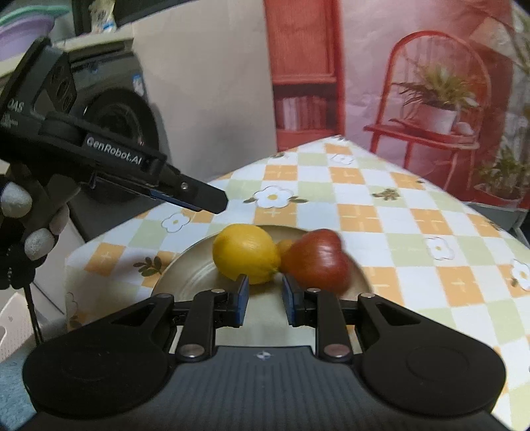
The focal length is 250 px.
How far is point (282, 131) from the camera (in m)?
0.721
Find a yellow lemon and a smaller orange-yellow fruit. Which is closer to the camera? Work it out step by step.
Yellow lemon: pixel (245, 254), depth ~ 20.2 cm
Smaller orange-yellow fruit: pixel (284, 247), depth ~ 22.3 cm
Compare the depths: 20.2 < 22.3
Closer: yellow lemon
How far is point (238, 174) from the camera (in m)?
0.407
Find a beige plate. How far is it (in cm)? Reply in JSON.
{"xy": [185, 275], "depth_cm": 23.0}
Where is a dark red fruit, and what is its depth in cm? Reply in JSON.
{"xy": [318, 260], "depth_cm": 18.0}
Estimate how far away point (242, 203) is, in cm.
34.4
